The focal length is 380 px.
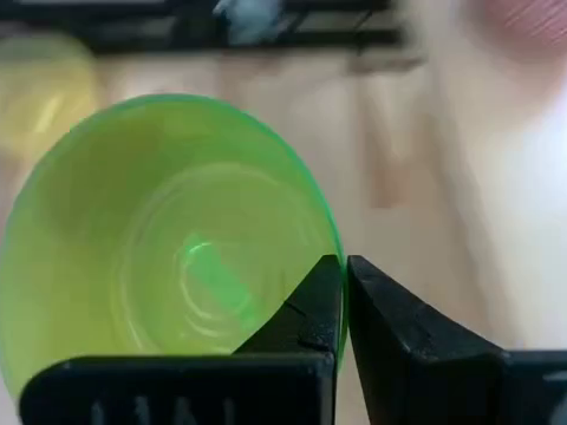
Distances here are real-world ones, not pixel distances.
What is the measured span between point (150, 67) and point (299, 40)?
16.7 centimetres

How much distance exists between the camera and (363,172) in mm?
376

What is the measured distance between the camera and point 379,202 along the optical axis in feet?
1.19

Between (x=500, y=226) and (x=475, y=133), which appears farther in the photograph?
(x=500, y=226)

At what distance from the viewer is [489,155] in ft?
0.69

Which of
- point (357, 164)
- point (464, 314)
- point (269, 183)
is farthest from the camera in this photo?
point (357, 164)

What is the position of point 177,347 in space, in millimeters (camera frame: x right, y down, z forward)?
(-39, 50, 145)

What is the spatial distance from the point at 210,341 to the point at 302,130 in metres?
0.29

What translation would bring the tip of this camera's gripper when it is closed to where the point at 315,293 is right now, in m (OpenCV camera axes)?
(-0.012, -0.002, -0.028)

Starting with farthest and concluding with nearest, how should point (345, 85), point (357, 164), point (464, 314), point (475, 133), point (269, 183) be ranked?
point (345, 85) > point (357, 164) > point (464, 314) > point (475, 133) > point (269, 183)

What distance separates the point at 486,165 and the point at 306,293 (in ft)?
0.57

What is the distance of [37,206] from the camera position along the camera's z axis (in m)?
0.14

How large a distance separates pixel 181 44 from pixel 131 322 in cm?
36.3

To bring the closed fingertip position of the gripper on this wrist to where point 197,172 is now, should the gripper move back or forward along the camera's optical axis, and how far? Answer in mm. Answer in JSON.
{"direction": "forward", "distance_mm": 38}

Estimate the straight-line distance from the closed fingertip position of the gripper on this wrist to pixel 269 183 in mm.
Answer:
50

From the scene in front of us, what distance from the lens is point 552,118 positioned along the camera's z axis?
0.726ft

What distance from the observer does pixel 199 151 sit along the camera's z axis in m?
0.14

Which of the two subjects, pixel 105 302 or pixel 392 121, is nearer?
pixel 105 302

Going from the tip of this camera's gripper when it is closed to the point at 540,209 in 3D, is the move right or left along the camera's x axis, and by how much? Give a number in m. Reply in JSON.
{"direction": "right", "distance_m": 0.127}

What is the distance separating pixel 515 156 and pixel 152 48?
38.2 cm

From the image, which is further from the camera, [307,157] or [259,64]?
[259,64]

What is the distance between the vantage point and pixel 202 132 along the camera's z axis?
0.14m

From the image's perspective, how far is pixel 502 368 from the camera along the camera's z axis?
3.6cm

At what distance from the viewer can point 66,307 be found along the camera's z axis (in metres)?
0.14

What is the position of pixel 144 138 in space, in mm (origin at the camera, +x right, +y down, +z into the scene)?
(-48, -26, 139)

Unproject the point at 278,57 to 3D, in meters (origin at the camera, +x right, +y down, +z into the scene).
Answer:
(-0.005, -0.176, 0.436)

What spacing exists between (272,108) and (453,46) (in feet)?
0.67
